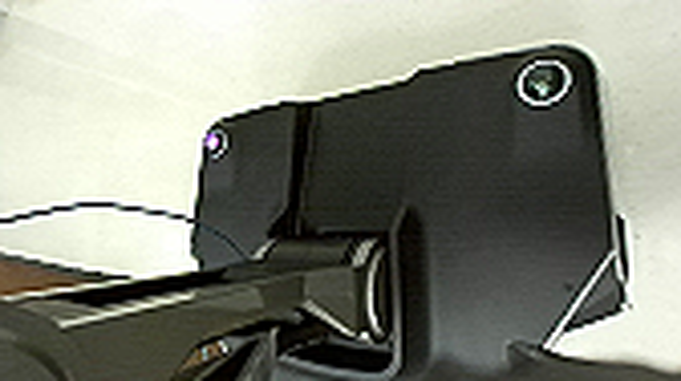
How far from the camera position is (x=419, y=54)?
80.2 centimetres

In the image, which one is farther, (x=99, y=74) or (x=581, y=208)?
(x=99, y=74)

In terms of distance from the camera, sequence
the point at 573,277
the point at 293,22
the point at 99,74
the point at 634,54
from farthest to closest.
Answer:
the point at 99,74 → the point at 293,22 → the point at 634,54 → the point at 573,277

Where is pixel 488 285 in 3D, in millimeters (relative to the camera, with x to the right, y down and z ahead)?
(172, 111, 423)

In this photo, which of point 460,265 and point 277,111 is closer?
point 460,265

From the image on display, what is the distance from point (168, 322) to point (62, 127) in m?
1.640

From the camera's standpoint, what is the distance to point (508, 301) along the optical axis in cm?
41.2

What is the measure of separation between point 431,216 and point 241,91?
2.576ft

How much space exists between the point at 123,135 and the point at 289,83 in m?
0.763

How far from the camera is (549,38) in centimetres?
67.6

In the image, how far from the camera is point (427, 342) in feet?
1.436

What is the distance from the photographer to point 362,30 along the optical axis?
872 mm

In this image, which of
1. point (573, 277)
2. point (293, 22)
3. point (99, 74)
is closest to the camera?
point (573, 277)

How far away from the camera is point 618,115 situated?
61.4 centimetres

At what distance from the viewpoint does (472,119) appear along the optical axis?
459 millimetres

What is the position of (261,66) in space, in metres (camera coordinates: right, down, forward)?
(-0.218, -0.346, 1.021)

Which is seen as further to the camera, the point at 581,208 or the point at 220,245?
the point at 220,245

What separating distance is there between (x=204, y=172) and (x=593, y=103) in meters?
0.621

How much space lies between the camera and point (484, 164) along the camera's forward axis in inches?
17.53

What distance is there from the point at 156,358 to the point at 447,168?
370 millimetres

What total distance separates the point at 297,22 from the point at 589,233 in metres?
0.849

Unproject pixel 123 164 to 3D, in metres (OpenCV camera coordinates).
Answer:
(-0.785, -0.096, 1.327)

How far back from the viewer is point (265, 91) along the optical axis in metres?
1.008
